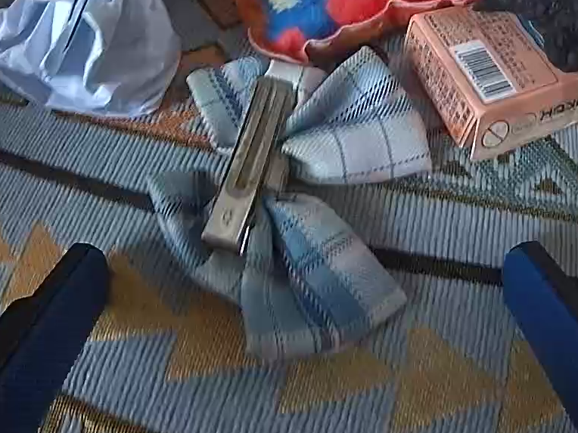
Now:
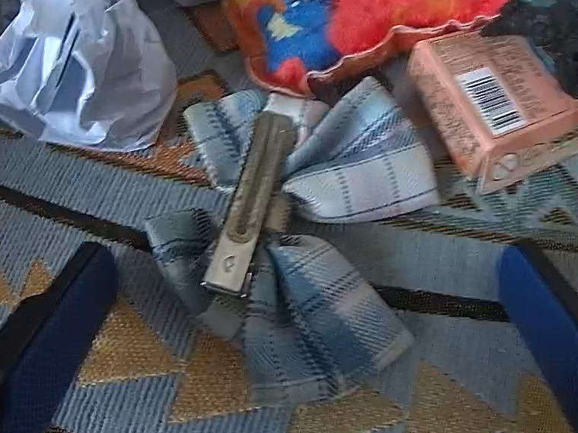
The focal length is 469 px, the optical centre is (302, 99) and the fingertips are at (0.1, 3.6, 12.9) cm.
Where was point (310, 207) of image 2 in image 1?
[307, 169]
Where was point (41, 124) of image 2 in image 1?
[47, 89]
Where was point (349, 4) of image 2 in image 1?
out of view
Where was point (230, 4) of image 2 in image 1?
out of view
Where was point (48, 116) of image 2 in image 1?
[55, 80]
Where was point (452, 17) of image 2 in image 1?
out of view
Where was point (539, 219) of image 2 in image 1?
[529, 188]
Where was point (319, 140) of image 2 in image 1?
[317, 104]
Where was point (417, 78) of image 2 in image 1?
[412, 50]
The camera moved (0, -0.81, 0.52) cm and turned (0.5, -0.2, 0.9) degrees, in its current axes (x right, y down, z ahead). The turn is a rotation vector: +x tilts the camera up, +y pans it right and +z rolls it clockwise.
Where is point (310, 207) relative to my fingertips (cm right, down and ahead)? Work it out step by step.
Same point in image 1: (307, 169)
Lens distortion: small
Corrected for the turn = (307, 169) rotated by (-0.5, 0.2, -0.9) degrees = (310, 173)
Disparity in y = 173 − 207 = -34 px
Pixels from centre = 173 − 99 = 74 px
Depth = (focal length × move down − pixels from centre × move ahead) ÷ disparity = (469 × (-0.81) − 74 × 0.52) ÷ (-34) = (-379.89 − 38.48) ÷ (-34) = -418.37 ÷ (-34) = 12.3 cm
Right of the camera = (x − centre x) × depth ÷ focal length = (310 − 302) × 12.3 ÷ 469 = 0.2 cm
Down from the camera = (y − centre y) × depth ÷ focal length = (207 − 99) × 12.3 ÷ 469 = 2.8 cm
From the fingertips = (right, down, depth) − fingertips = (0.2, 2.8, 12.3) − (0.1, 3.6, 12.9) = (0.1, -0.8, -0.6) cm
Would the fingertips close on that exact spot? yes
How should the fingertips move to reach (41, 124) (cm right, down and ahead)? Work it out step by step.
Same point in image 1: (47, 89)
Lens distortion: too large to triangulate
Depth by eye ≈ 12.2 cm
Right of the camera ≈ -7.7 cm
Down from the camera ≈ 0.7 cm
From the fingertips = (right, down, depth) − fingertips = (-7.7, 0.7, 12.2) − (0.1, 3.6, 12.9) = (-7.8, -2.9, -0.7) cm
Would the fingertips close on that exact spot? no
